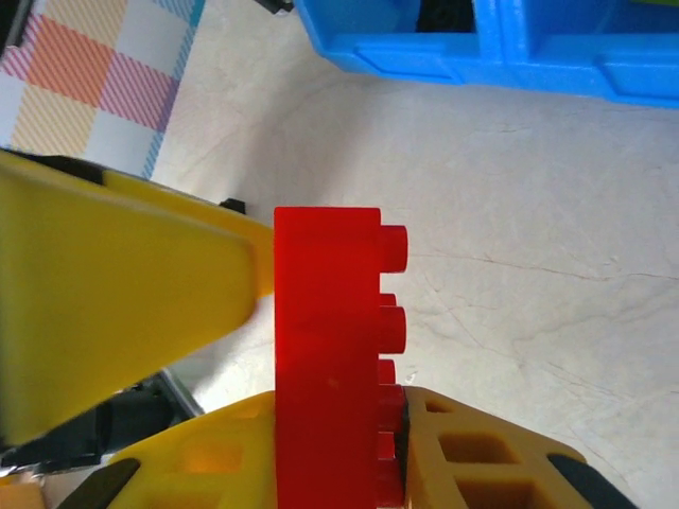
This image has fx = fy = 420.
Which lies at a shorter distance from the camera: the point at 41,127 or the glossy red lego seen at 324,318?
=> The glossy red lego seen at 324,318 is nearer.
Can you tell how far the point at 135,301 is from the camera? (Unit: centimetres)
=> Looks like 5.9 cm.
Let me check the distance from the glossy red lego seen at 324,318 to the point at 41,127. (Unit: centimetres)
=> Around 66.9 cm.
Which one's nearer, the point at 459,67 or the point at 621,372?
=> The point at 621,372 is in front.
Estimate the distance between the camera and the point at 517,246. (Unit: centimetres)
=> I'd estimate 23.9 cm.
